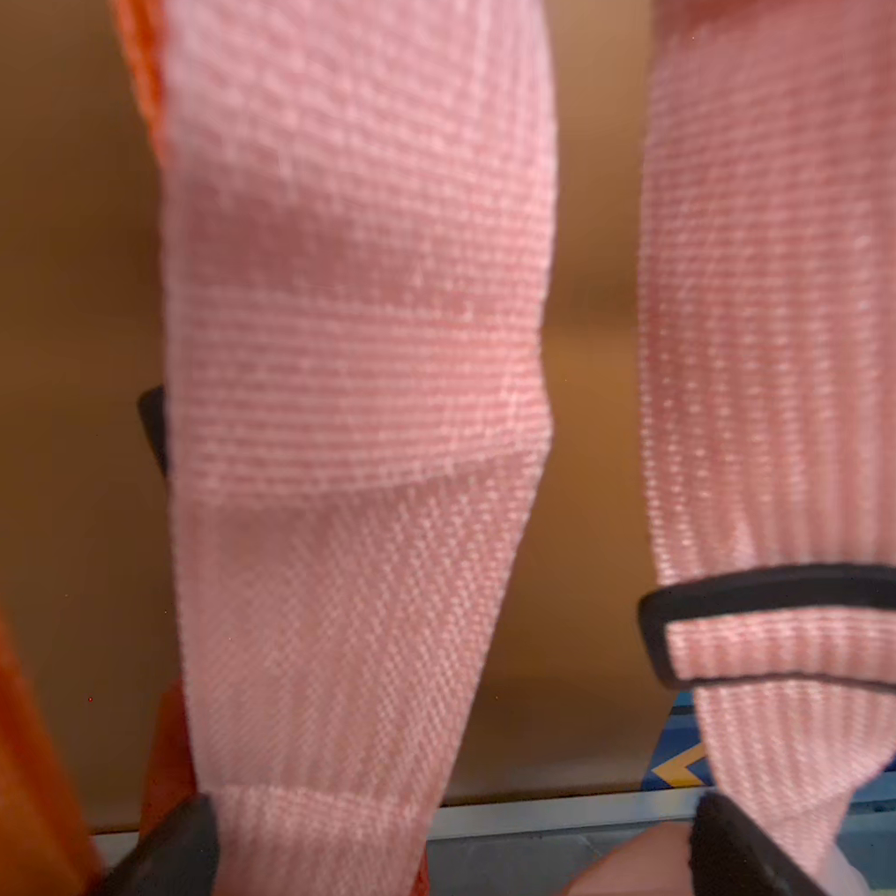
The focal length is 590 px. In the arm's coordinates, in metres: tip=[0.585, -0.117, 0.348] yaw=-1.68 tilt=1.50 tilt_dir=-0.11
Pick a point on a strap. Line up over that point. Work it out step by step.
Strap: at (354, 137)
Going straight down, the gripper lands at: (458, 828)
Error right in the picture: about -0.017 m
Error up in the picture: about 0.004 m
Picture right, in the arm's axes = (cos(yaw), sin(yaw)) = (cos(-1.68), sin(-1.68)) = (-0.109, -0.994)
Picture up, in the arm's axes = (-sin(yaw), cos(yaw)) = (0.994, -0.109)
Move = error right * picture right + error up * picture up = -0.017 * (-0.109, -0.994) + 0.004 * (0.994, -0.109) = (0.006, 0.016) m
Target = tip + move = (0.585, -0.117) + (0.006, 0.016) = (0.591, -0.101) m
Length of the move = sqrt(0.006^2 + 0.016^2) = 0.017 m
Lined up before moving (within 0.02 m)? 0.017 < 0.02, so yes
